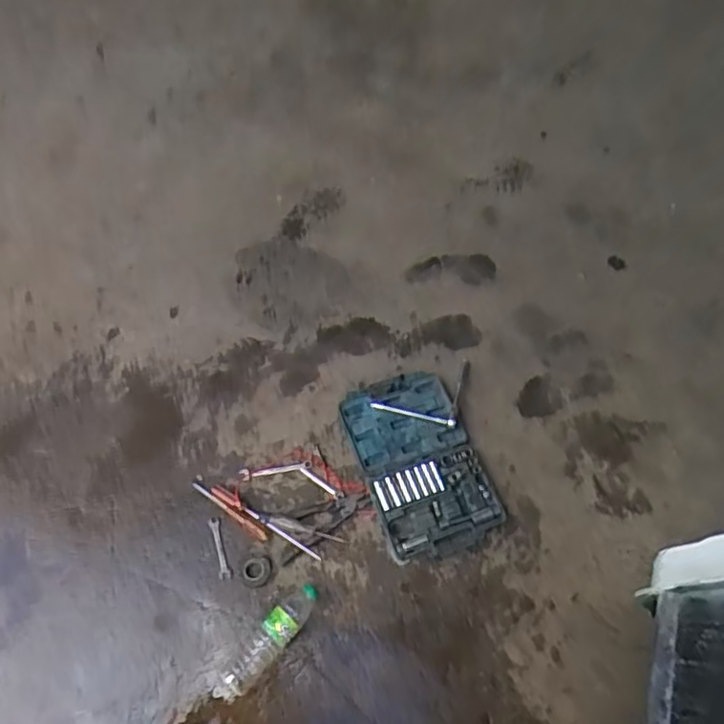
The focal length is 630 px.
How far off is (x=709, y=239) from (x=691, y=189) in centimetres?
18.0

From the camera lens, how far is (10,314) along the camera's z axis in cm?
139.4

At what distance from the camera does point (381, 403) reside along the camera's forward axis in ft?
4.415

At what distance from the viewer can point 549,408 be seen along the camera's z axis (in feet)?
4.510

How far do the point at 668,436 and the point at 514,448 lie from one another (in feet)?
1.071

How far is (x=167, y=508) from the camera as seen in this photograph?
126.8 cm

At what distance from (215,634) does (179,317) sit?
0.735 metres

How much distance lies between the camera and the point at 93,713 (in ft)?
3.635

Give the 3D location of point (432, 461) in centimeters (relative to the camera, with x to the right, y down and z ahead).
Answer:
(14.4, 20.5, 129.7)

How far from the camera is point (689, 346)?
1.438m

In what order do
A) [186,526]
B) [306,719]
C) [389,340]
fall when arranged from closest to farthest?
[306,719] < [186,526] < [389,340]

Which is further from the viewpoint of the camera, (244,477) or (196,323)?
(196,323)

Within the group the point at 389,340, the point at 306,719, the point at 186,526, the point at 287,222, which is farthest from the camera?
the point at 287,222

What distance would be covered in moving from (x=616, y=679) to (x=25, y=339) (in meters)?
1.381

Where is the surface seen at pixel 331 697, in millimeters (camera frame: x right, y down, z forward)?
(-53, 596, 1123)

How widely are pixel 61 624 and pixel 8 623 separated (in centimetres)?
9.5

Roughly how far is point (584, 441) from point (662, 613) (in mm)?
764

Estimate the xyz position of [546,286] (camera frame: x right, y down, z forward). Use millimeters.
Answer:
(446, -183, 1526)

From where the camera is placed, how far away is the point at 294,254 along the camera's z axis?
5.051 ft

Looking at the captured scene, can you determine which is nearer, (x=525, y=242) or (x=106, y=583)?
(x=106, y=583)

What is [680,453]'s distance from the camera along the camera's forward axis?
1.312 m

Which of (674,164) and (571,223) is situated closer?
(571,223)

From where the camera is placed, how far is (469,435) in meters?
1.348
